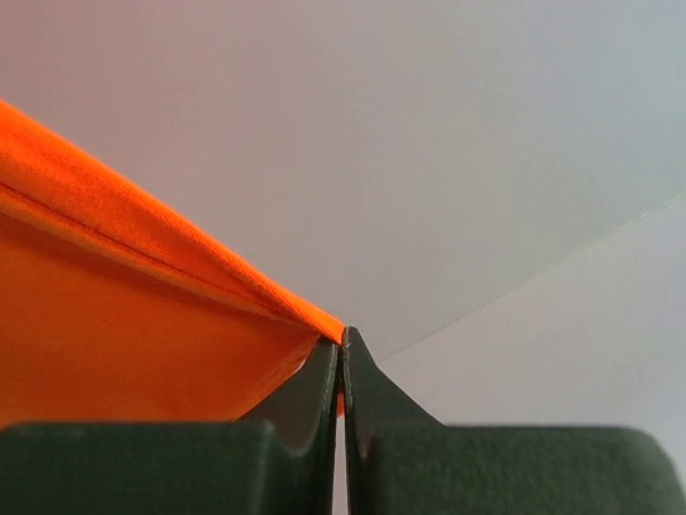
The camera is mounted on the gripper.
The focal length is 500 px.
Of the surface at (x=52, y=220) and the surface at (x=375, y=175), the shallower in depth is the surface at (x=52, y=220).
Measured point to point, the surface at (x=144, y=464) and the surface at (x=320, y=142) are 379 millimetres apart.
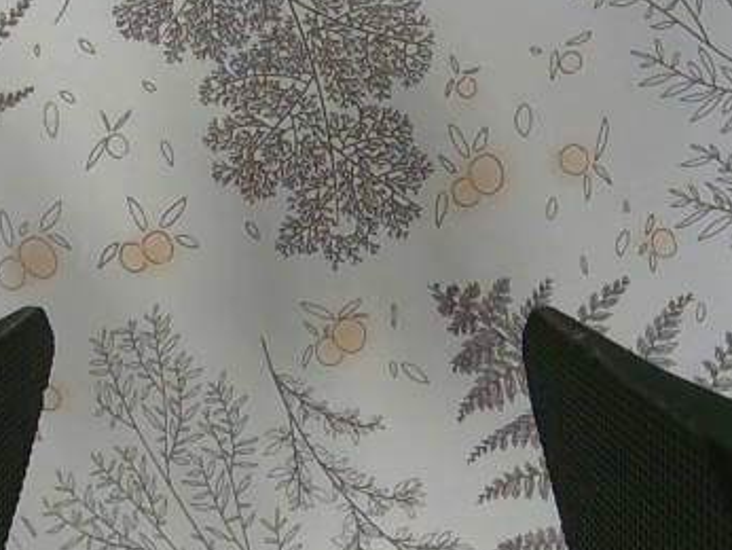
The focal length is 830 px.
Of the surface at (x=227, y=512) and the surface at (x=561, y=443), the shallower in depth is the surface at (x=561, y=443).
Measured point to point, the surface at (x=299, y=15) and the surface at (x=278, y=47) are 10 millimetres apart.
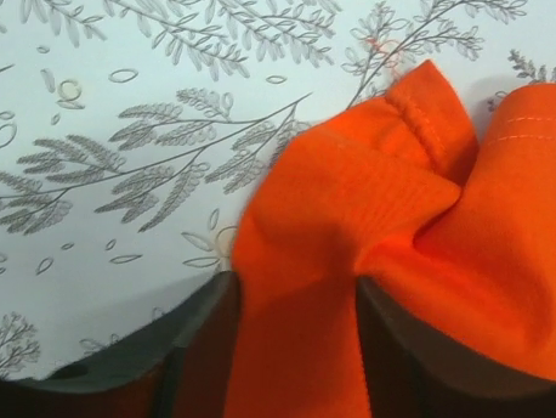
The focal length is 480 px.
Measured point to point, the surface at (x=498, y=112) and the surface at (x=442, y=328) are 73 millimetres apart.
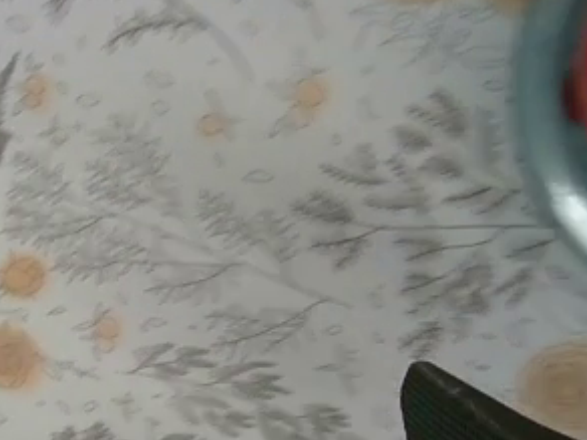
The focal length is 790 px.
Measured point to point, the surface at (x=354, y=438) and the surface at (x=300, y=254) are 81 millimetres apart.
